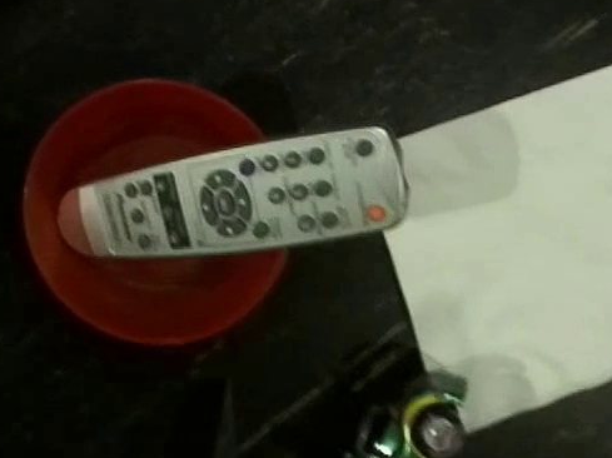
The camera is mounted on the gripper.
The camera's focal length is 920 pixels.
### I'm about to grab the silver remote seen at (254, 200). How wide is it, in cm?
4.6 centimetres.

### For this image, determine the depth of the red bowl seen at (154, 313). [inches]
17.5 inches.

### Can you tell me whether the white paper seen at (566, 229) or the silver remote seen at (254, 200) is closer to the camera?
The silver remote.

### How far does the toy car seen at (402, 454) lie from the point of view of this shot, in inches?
17.9 inches.

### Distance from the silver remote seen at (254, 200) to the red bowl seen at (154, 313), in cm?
8.3 centimetres.

